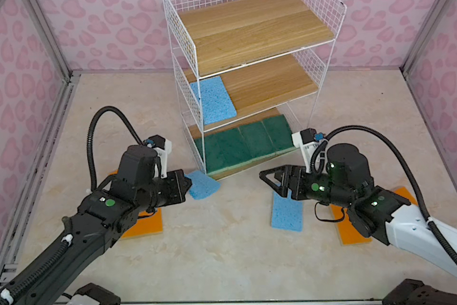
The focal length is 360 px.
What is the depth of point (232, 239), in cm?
87.1
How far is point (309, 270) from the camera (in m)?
0.826
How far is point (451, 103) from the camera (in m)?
1.054
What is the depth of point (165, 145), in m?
0.770
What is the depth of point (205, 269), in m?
0.828
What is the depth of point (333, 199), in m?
0.687
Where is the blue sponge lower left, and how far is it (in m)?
(216, 103), 0.804 m
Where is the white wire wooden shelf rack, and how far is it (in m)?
(245, 45), 0.700 m
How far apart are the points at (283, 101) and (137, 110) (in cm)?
50.7
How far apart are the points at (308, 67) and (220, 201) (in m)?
0.410
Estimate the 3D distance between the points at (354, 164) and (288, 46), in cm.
25.2
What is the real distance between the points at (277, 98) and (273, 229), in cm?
32.9
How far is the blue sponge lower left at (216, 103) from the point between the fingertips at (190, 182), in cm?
19.2
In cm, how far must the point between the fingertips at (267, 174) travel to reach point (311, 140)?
13.4
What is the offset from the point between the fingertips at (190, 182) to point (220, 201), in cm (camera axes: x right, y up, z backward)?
7.0, -7.6, -11.4
